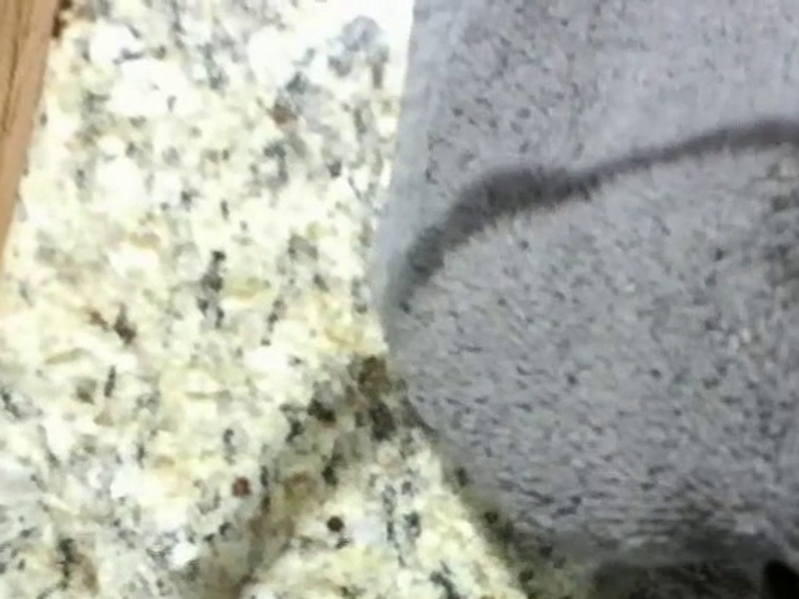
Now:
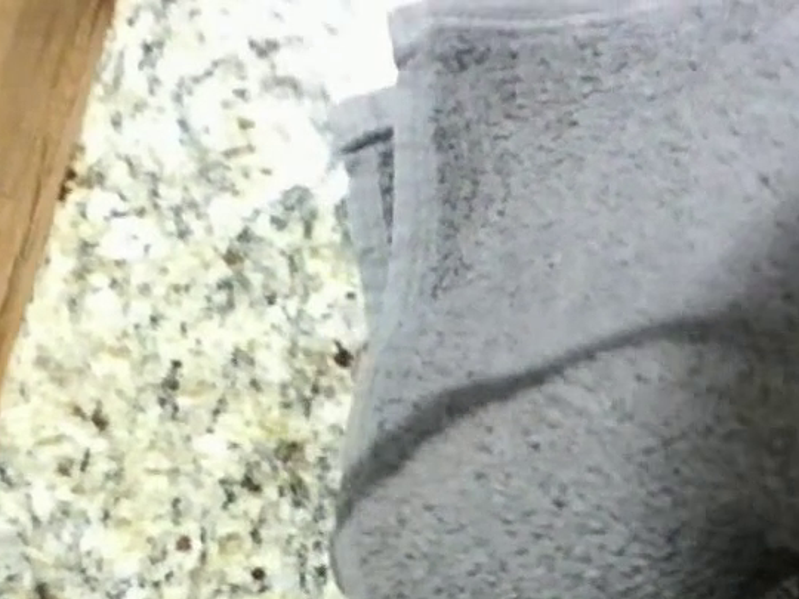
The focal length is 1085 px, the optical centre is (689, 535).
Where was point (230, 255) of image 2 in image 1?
[278, 110]
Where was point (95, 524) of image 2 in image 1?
[128, 463]
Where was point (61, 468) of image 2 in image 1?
[80, 392]
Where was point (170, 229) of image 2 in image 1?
[200, 76]
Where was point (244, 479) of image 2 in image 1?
[312, 405]
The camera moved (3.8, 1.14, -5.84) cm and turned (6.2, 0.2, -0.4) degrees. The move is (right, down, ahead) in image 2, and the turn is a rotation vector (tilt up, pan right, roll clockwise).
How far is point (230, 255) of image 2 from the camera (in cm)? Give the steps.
Match in image 1: (278, 110)
Lens distortion: small
Corrected for the turn = (278, 110) rotated by (-6.2, -0.2, 0.4) degrees = (291, 237)
Shift in x = 291 − 230 = 61 px
Pixels from centre = 291 − 689 = -398 px
Depth = (focal length × move right − pixels from centre × move ahead) ÷ shift = (1085 × 3.8 − (-398) × (-5.84)) ÷ 61 = (4123 − 2324.32) ÷ 61 = 1798.68 ÷ 61 = 29.5 cm
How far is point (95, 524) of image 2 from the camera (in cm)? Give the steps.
Match in image 1: (128, 463)
Lens distortion: small
Corrected for the turn = (128, 463) rotated by (-6.2, -0.2, 0.4) degrees = (124, 577)
Shift in y = 577 − 524 = 53 px
Pixels from centre = 577 − 535 = 42 px
Depth = (focal length × move down − pixels from centre × move ahead) ÷ shift = (1085 × 1.14 − 42 × (-5.84)) ÷ 53 = (1236.9 − (-245.28)) ÷ 53 = 1482.18 ÷ 53 = 28.0 cm
